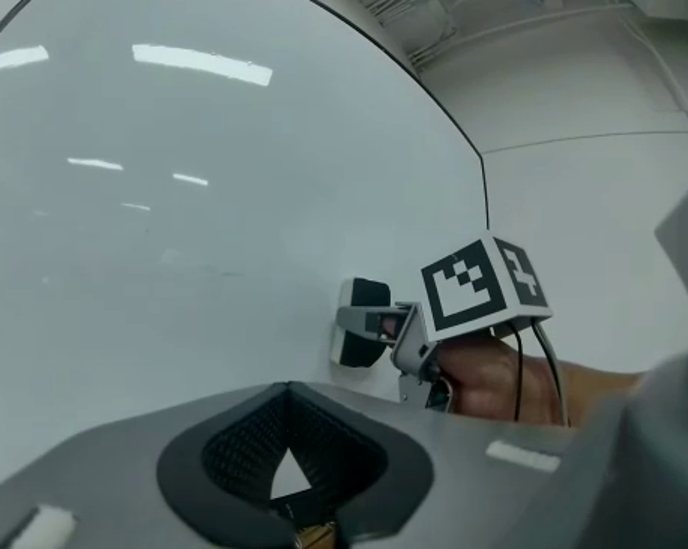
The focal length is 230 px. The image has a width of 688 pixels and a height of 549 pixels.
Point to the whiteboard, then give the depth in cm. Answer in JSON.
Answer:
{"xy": [159, 192], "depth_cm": 15.7}

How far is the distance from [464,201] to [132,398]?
0.77 m

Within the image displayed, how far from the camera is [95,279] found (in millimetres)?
120

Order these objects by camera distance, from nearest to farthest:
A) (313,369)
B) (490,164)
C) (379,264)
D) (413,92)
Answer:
(313,369), (379,264), (413,92), (490,164)

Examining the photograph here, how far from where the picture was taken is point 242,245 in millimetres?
212

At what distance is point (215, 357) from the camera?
191mm

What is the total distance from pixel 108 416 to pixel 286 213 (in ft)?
0.93

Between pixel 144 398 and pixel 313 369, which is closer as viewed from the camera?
pixel 144 398

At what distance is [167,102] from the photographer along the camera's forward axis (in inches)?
6.01

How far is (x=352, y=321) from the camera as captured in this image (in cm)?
24.8

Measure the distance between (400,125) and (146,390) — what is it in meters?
0.57

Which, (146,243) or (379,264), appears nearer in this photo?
(146,243)

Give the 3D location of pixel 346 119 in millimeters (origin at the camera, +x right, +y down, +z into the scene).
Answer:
(13, -240, 315)

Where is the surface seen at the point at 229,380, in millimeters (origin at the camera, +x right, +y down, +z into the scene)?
(-114, 111, 199)

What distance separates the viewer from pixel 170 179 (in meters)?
0.16

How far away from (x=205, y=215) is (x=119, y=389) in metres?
0.19

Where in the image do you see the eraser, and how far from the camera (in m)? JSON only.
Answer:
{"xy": [370, 294], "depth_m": 0.293}

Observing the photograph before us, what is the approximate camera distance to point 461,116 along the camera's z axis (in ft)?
4.63

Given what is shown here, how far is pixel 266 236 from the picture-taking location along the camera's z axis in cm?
23.0
